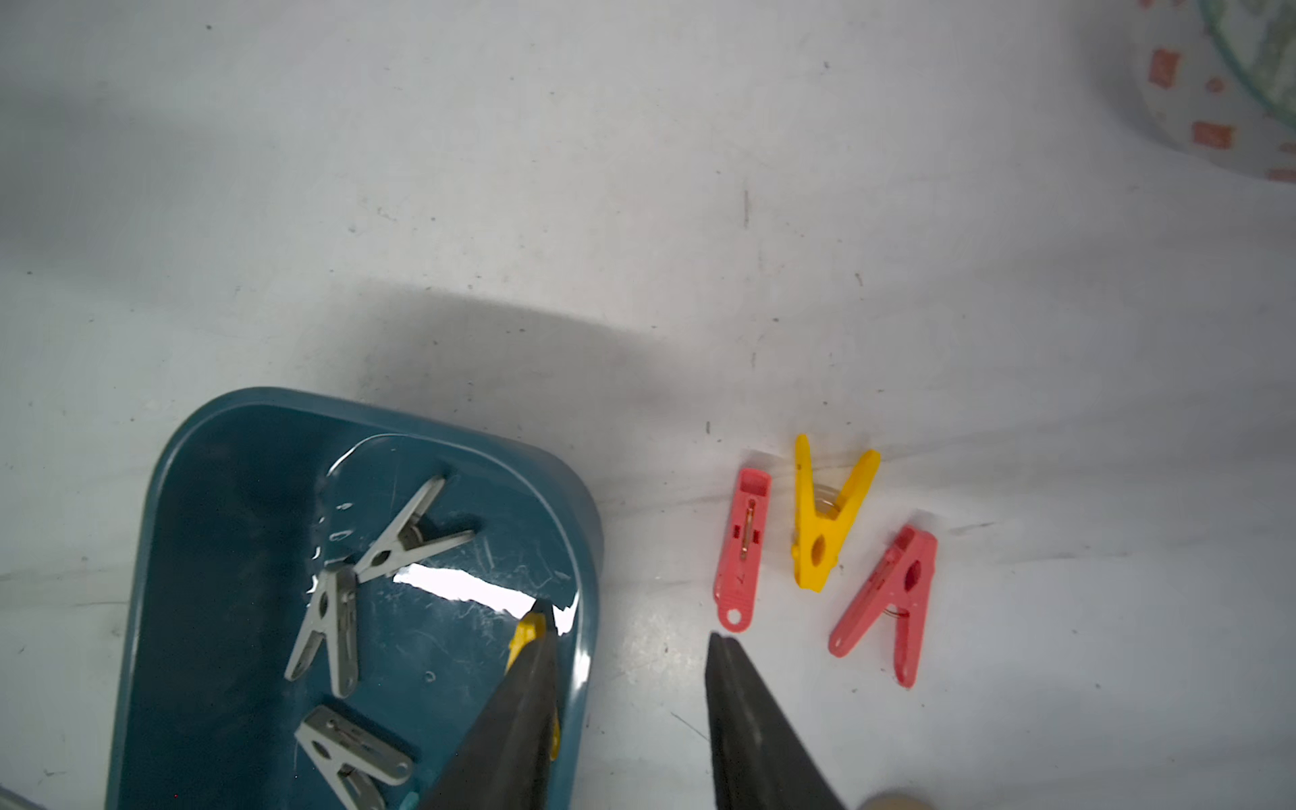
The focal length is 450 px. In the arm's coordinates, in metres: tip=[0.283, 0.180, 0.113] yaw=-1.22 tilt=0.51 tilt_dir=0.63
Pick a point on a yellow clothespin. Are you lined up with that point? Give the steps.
Yellow clothespin: at (821, 530)
Going straight down, the gripper lands at: (671, 539)
Error right in the image ≈ 0.058 m
Error up in the image ≈ 0.009 m
Image right, in the arm's axes = (cos(yaw), sin(yaw)) = (cos(-1.22), sin(-1.22)) = (0.344, -0.939)
Image up, in the arm's axes = (-sin(yaw), cos(yaw)) = (0.939, 0.344)
Move = error right × image right + error up × image up = 0.058 × (0.344, -0.939) + 0.009 × (0.939, 0.344) = (0.028, -0.051) m
New position = tip + move = (0.283, 0.180) + (0.028, -0.051) = (0.311, 0.129) m
Distance to move = √(0.028² + (-0.051)²) = 0.058 m
Lined up (within 0.02 m)? 0.058 ≥ 0.02, so no
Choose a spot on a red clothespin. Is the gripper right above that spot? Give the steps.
Red clothespin: at (898, 586)
Going straight down, the gripper lands at: (671, 539)
Error right in the image ≈ 0.086 m
Error up in the image ≈ -0.010 m
Image right, in the arm's axes = (cos(yaw), sin(yaw)) = (cos(-1.22), sin(-1.22)) = (0.344, -0.939)
Image up, in the arm's axes = (-sin(yaw), cos(yaw)) = (0.939, 0.344)
Move = error right × image right + error up × image up = 0.086 × (0.344, -0.939) + (-0.010) × (0.939, 0.344) = (0.020, -0.084) m
New position = tip + move = (0.283, 0.180) + (0.020, -0.084) = (0.303, 0.096) m
Distance to move = √(0.020² + (-0.084)²) = 0.086 m
Lined up (within 0.02 m)? 0.086 ≥ 0.02, so no
